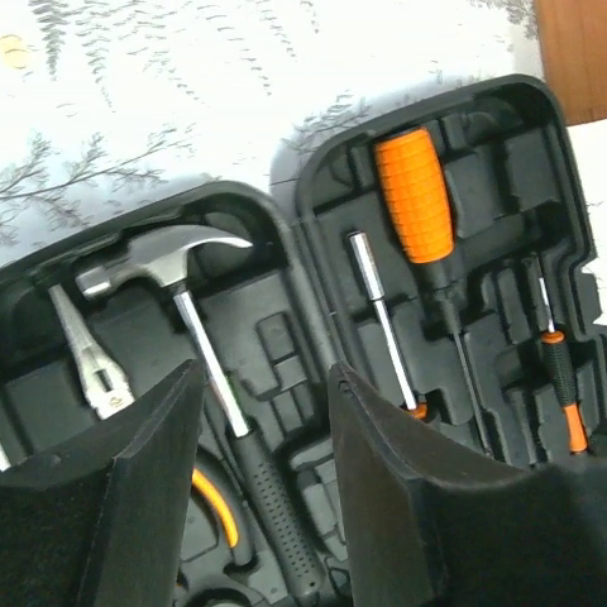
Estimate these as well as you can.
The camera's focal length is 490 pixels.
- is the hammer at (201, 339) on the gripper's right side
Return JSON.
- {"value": false}
